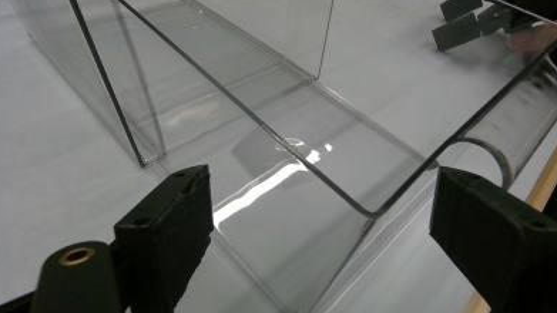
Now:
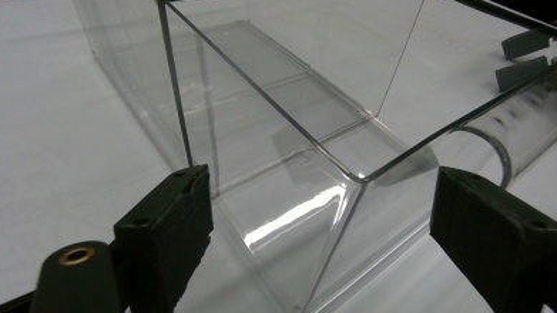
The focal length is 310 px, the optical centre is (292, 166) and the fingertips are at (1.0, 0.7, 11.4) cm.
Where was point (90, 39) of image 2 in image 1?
[24, 22]
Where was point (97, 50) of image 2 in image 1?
[33, 33]
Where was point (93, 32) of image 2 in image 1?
[26, 15]
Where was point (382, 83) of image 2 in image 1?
[318, 44]
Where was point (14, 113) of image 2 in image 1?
out of view
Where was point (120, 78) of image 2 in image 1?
[58, 57]
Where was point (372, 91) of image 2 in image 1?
[313, 56]
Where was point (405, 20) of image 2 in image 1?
out of view
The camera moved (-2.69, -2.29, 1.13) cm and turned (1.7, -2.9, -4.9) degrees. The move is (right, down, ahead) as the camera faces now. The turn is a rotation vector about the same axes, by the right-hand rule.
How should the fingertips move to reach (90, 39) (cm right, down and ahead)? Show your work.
Match in image 1: (24, 22)
Lens distortion: small
Without the rotation = (24, 22) rotated by (-1.7, 2.9, 4.9) degrees = (66, 18)
Shift in x = 66 - 90 = -24 px
Pixels from centre = 66 - 292 = -226 px
Depth = (focal length · move right - pixels from centre · move ahead) / shift = (310 · (-2.69) - (-226) · 1.13) / (-24) = (-833.9 - (-255.38)) / (-24) = -578.52 / (-24) = 24.1 cm
Right of the camera ≈ -15.9 cm
Down from the camera ≈ -10.1 cm
From the fingertips = (right, down, depth) - fingertips = (-15.9, -10.1, 24.1) - (1.0, 0.7, 11.4) = (-16.9, -10.8, 12.7) cm
Between the fingers? no
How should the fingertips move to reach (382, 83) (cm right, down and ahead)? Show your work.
Match in image 1: (318, 44)
Lens distortion: small
Without the rotation = (318, 44) rotated by (-1.7, 2.9, 4.9) degrees = (343, 57)
Shift in x = 343 - 382 = -39 px
Pixels from centre = 343 - 292 = 51 px
Depth = (focal length · move right - pixels from centre · move ahead) / shift = (310 · (-2.69) - 51 · 1.13) / (-39) = (-833.9 - 57.63) / (-39) = -891.53 / (-39) = 22.9 cm
Right of the camera = (x - centre x) · depth / focal length = (382 - 292) · 22.9 / 310 = 6.6 cm
Down from the camera = (y - centre y) · depth / focal length = (83 - 166) · 22.9 / 310 = -6.1 cm
From the fingertips = (right, down, depth) - fingertips = (6.6, -6.1, 22.9) - (1.0, 0.7, 11.4) = (5.6, -6.8, 11.5) cm
Between the fingers? no
